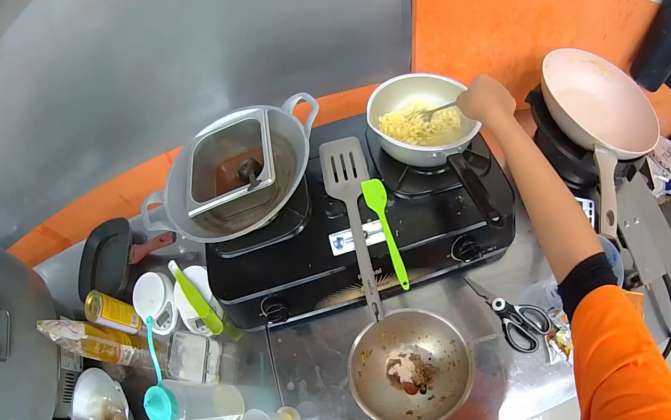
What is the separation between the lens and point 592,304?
0.221m

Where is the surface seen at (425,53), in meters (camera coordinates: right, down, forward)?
(0.186, -0.354, 0.656)

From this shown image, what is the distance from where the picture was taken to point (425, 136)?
56.4 centimetres

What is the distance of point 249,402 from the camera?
1.745 ft

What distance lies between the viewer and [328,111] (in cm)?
87.1

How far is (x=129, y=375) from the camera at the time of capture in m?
0.581

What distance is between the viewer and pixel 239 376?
1.922 ft

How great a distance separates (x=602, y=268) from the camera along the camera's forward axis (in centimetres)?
25.5

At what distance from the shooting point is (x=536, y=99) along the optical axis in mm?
557

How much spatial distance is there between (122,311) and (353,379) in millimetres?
536

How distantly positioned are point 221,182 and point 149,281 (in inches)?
12.07

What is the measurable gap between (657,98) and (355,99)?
148.2cm

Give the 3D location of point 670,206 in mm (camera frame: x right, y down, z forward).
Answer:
(2096, -70, 1263)

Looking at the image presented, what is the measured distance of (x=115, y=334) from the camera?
0.593 metres

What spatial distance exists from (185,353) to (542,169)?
25.83 inches

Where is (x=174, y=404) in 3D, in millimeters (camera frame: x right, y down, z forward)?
(-239, 257, 358)

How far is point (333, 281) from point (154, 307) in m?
0.431
